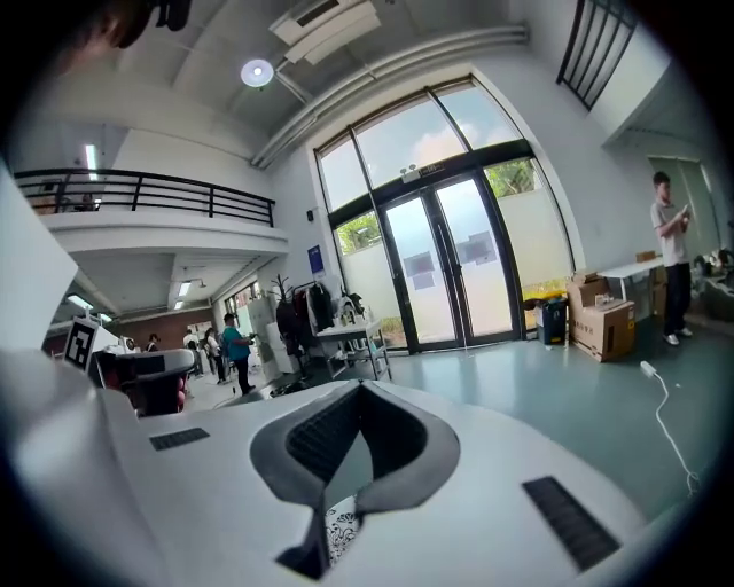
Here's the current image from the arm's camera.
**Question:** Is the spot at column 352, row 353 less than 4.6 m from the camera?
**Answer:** Yes.

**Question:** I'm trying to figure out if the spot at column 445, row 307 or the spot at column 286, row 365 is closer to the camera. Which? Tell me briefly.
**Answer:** Going with the spot at column 445, row 307.

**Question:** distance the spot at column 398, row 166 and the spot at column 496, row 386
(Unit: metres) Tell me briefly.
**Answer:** Around 3.09 m.

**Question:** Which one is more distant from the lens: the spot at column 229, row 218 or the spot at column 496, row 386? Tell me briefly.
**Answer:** It's the spot at column 229, row 218.

